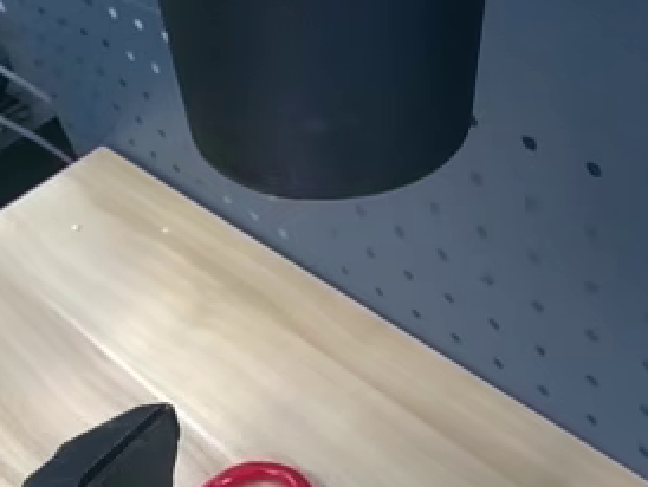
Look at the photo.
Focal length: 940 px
camera range to the spot at pixel (69,221) = 21.8 inches.
Distance (the spot at pixel (575,353), the spot at pixel (287,263)) = 7.6 inches.
the spot at pixel (107,161) rearward offset from the spot at pixel (575,353) = 10.1 inches.
the spot at pixel (197,296) range from camera = 19.2 inches.
the spot at pixel (237,211) ↔ the spot at pixel (69,221) distance = 4.3 inches.
